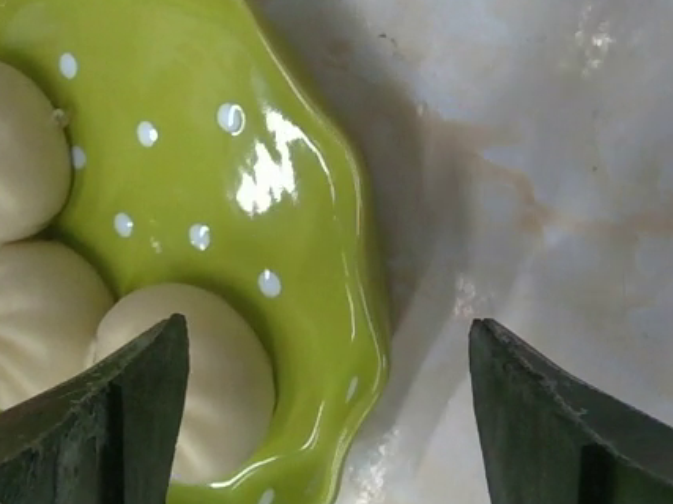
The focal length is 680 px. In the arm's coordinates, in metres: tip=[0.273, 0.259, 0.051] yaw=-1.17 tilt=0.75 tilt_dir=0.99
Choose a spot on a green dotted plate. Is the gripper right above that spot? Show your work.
Green dotted plate: pixel (218, 203)
Spot straight below the gripper: (374, 298)
Error right in the picture ≈ -0.051 m
Error up in the picture ≈ 0.018 m
Picture right, in the arm's axes = (cos(yaw), sin(yaw)) = (cos(-1.17), sin(-1.17)) = (0.390, -0.921)
Picture up, in the arm's axes = (-sin(yaw), cos(yaw)) = (0.921, 0.390)
Move = error right × picture right + error up × picture up = -0.051 × (0.390, -0.921) + 0.018 × (0.921, 0.390) = (-0.003, 0.054) m
Target = tip + move = (0.273, 0.259) + (-0.003, 0.054) = (0.270, 0.313) m
Distance to move = √((-0.003)² + 0.054²) = 0.054 m
Lined up (within 0.02 m)? 0.054 ≥ 0.02, so no
